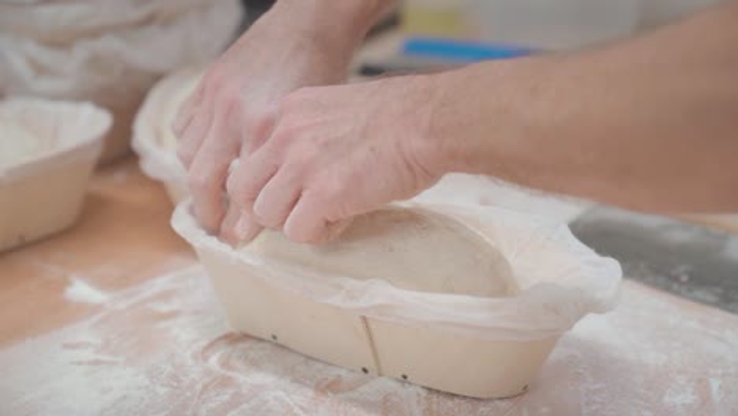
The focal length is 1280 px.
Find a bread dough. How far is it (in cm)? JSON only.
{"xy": [401, 254], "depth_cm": 78.9}
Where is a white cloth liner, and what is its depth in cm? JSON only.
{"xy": [519, 315], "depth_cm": 74.2}
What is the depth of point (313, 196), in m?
0.76
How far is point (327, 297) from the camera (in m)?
0.78
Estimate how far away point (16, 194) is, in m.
0.95
